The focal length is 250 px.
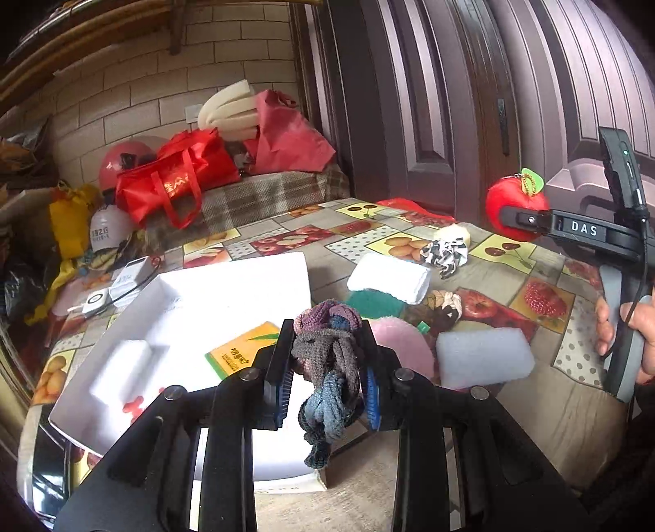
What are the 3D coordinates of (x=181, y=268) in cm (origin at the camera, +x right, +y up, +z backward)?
(-30.5, -0.1, -47.7)

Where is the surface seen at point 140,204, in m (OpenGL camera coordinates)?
(-0.550, 0.190, -0.591)

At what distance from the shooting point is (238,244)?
0.558m

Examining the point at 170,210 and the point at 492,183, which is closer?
the point at 492,183

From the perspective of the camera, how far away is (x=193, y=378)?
0.201m

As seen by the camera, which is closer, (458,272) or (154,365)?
(154,365)

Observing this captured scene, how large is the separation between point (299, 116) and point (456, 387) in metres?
0.914

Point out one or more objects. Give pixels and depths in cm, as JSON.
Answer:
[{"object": "white foam block", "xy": [483, 356], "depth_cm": 16.8}, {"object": "white box", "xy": [229, 287], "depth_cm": 36.1}, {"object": "white towel", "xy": [389, 278], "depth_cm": 24.3}, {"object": "table", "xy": [512, 393], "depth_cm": 14.3}, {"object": "knitted rag", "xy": [328, 368], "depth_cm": 8.1}]

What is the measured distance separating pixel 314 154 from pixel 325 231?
37.9 centimetres

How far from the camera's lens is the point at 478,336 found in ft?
0.614

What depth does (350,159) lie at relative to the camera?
89.4 cm

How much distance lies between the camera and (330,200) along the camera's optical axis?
2.886 feet

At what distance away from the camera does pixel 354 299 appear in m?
0.256

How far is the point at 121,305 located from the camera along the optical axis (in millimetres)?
346

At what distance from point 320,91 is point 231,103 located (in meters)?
0.379

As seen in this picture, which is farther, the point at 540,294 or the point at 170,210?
the point at 170,210

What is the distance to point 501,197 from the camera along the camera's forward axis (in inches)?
6.84

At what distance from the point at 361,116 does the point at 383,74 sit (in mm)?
223
